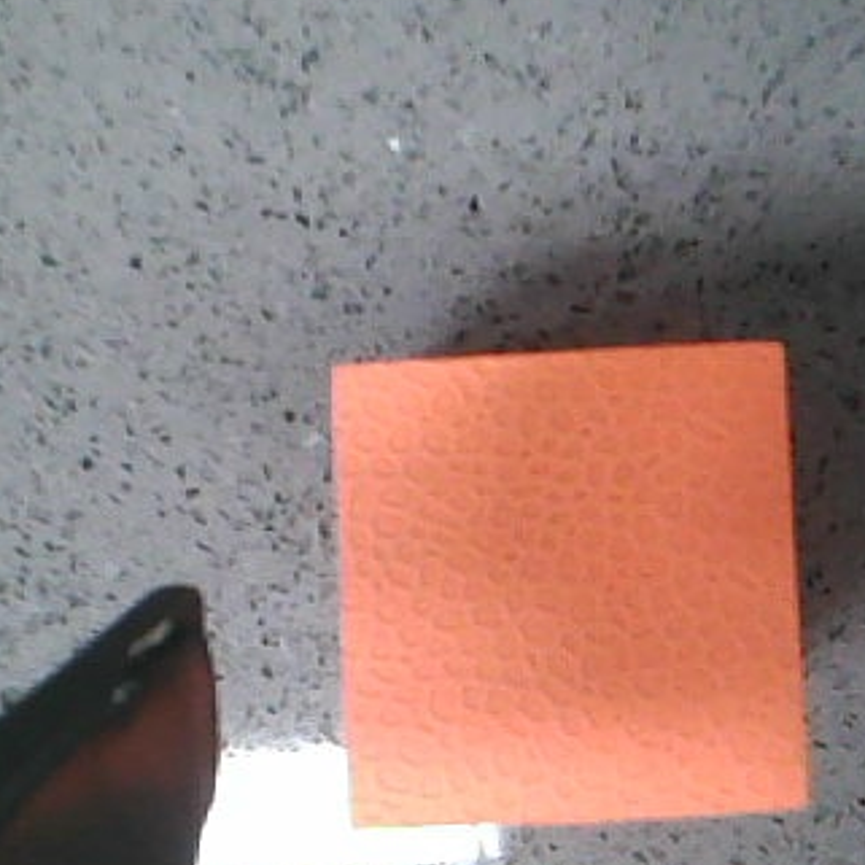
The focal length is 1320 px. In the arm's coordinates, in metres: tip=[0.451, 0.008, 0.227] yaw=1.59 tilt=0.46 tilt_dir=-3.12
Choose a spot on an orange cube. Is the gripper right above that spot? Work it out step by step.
Orange cube: at (569, 526)
Going straight down, the gripper lands at: (618, 605)
Error right in the picture ≈ -0.006 m
Error up in the picture ≈ 0.010 m
Picture right, in the arm's axes = (cos(yaw), sin(yaw)) = (cos(1.59), sin(1.59)) = (-0.019, 1.000)
Picture up, in the arm's axes = (-sin(yaw), cos(yaw)) = (-1.000, -0.019)
Move = error right × picture right + error up × picture up = -0.006 × (-0.019, 1.000) + 0.010 × (-1.000, -0.019) = (-0.010, -0.006) m
New position = tip + move = (0.451, 0.008) + (-0.010, -0.006) = (0.441, 0.002) m
Distance to move = √((-0.010)² + (-0.006)²) = 0.012 m
Lined up (within 0.02 m)? 0.012 < 0.02, so yes
